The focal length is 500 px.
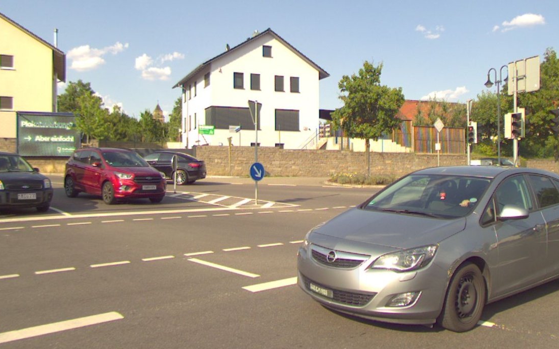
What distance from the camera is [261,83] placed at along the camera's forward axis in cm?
4310

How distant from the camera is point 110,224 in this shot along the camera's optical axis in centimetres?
1071

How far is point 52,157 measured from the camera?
1280 inches

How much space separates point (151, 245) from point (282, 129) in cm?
3582

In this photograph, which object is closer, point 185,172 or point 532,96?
point 185,172

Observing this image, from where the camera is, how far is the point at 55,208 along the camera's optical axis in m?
13.3

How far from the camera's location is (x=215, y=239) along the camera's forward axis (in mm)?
9130

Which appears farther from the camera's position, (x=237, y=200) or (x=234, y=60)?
(x=234, y=60)

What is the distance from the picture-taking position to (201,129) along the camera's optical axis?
120ft

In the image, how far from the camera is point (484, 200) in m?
5.01

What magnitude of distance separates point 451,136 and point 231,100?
847 inches

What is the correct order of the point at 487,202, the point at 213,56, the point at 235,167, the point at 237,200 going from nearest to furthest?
the point at 487,202
the point at 237,200
the point at 235,167
the point at 213,56

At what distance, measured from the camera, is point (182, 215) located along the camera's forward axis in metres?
12.5

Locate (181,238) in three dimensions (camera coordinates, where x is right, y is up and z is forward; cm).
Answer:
(-178, -112, 922)

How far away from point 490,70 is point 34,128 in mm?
28158

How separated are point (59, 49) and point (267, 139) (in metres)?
17.4

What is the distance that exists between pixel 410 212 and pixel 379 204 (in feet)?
2.22

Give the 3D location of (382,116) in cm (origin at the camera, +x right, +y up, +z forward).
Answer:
(583, 314, 2818)

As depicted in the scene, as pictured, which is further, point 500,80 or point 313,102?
point 313,102

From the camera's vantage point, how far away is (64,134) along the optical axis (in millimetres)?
32552

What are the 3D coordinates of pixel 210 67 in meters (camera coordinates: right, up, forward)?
(-5.72, 8.52, 41.57)

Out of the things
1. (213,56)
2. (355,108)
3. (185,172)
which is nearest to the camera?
(185,172)

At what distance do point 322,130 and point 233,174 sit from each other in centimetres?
1367
